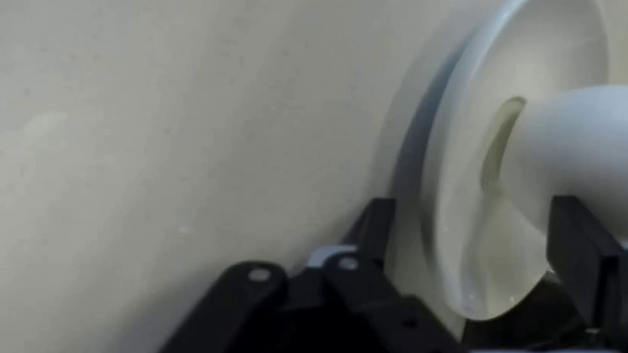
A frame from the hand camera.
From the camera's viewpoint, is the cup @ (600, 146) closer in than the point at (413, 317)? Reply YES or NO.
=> NO
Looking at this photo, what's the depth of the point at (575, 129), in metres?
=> I'd estimate 0.166 metres.
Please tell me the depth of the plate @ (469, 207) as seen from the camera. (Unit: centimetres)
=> I'd estimate 19.6 centimetres.
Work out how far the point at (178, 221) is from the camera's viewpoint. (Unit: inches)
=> 4.7 inches.
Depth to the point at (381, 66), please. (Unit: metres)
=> It's 0.148 metres away.
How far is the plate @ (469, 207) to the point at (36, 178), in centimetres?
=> The distance is about 14.1 centimetres.
